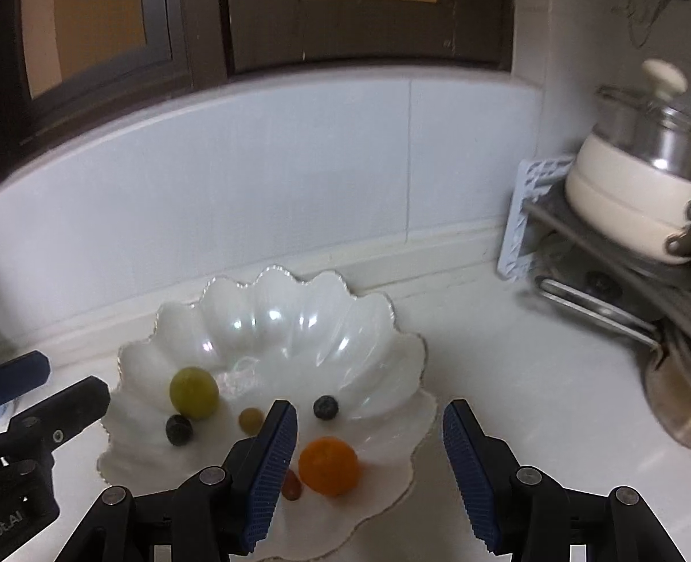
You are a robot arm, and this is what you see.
Which of these is closer to the viewer: pixel 665,266 or pixel 395,162?
Pixel 665,266
How far back from the lens is pixel 335,69?
0.339 metres
How much distance separates the camera from pixel 586,296?
0.297 metres
the camera and pixel 565,53 more than 0.16 metres apart? Reply YES or NO.
YES
